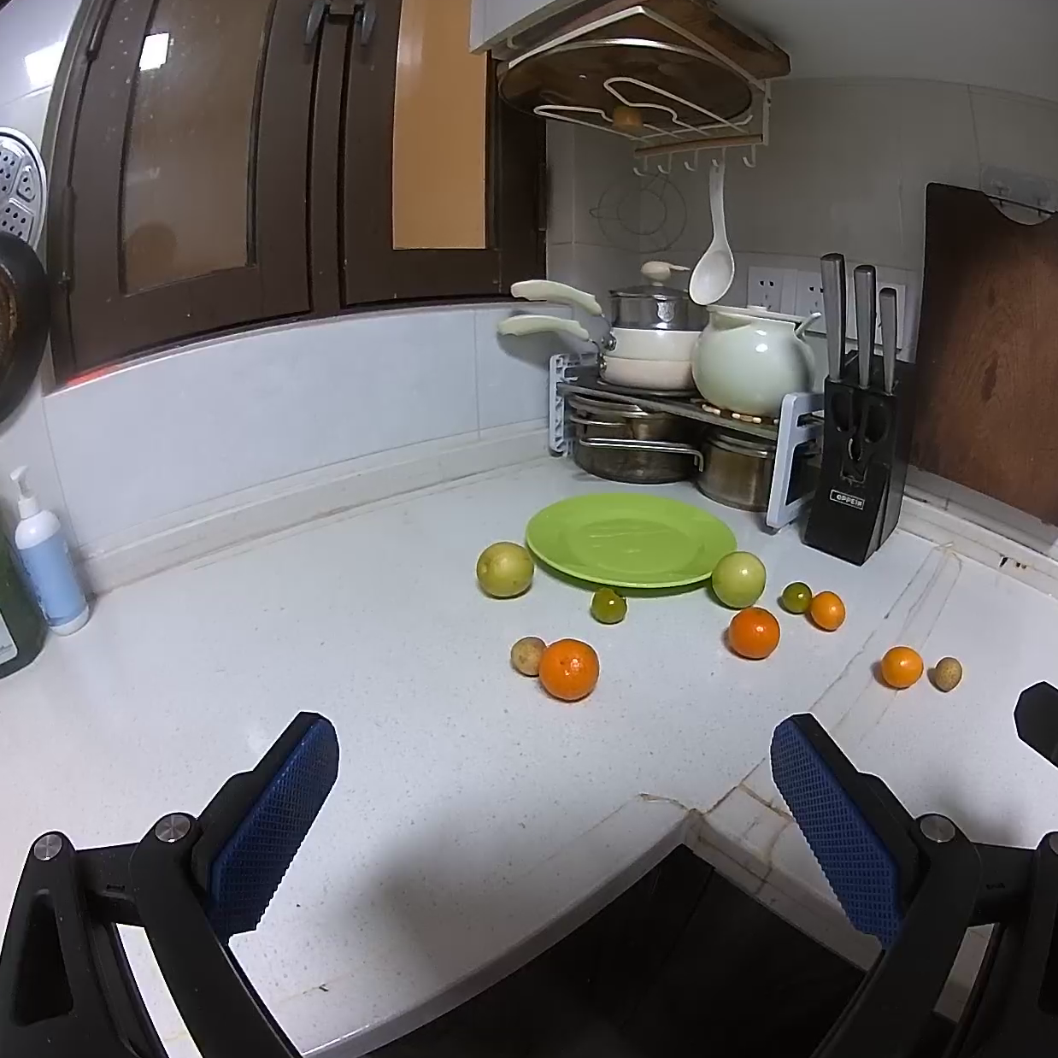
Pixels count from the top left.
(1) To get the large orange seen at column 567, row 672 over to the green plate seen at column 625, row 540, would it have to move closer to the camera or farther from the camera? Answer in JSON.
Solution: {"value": "farther"}
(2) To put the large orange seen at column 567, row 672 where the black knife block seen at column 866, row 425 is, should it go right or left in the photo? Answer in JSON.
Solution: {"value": "right"}
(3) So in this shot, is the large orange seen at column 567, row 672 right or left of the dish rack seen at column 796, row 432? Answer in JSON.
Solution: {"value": "left"}
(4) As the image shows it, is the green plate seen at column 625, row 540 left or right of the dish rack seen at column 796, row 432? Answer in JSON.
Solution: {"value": "left"}
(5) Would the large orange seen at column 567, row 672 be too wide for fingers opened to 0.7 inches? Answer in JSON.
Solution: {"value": true}
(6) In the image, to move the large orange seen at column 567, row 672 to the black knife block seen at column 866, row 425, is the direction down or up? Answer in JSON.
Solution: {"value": "up"}
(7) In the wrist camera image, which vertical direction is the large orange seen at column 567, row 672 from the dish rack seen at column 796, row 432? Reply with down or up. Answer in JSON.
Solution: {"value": "down"}
